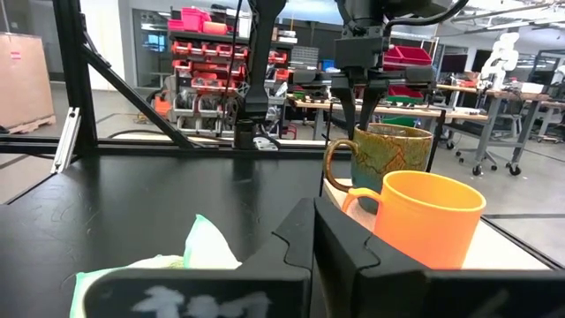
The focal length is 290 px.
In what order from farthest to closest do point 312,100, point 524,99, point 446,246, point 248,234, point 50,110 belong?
point 50,110 → point 524,99 → point 312,100 → point 248,234 → point 446,246

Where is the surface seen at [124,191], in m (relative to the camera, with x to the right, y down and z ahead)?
(-0.274, 0.054, 0.489)

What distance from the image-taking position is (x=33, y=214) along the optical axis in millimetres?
401

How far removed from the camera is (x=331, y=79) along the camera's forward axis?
0.401 meters

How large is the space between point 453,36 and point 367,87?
5237 millimetres

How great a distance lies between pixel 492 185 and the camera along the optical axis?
9.280 feet

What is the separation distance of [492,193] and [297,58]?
2.536 metres

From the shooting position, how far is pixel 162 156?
662 millimetres

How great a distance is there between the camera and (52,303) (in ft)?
0.888

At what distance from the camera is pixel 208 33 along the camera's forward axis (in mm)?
2077

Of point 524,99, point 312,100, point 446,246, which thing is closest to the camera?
point 446,246

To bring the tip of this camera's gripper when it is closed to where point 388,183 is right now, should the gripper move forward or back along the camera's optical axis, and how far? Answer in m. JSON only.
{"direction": "forward", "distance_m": 0.178}

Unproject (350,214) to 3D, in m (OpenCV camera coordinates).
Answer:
(0.094, 0.077, 0.405)

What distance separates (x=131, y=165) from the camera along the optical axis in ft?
1.970

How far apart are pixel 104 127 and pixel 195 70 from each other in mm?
1706

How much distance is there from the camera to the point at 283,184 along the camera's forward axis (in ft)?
1.913

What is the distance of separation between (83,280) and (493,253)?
1.496ft

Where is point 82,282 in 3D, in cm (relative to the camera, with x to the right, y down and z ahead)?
(-20.8, 12.7, 29.2)

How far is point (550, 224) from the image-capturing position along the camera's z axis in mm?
2162

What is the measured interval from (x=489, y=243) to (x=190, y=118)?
214.2 centimetres

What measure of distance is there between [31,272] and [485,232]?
0.542 metres

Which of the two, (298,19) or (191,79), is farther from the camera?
(298,19)

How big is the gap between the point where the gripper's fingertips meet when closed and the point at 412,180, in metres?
0.228

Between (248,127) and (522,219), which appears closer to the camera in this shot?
(248,127)

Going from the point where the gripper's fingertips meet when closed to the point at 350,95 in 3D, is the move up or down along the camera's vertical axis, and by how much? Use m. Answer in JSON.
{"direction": "up", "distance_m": 0.106}

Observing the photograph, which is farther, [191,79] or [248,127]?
[191,79]

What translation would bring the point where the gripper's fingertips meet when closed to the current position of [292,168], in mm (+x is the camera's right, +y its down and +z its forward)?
(11, 1, 561)
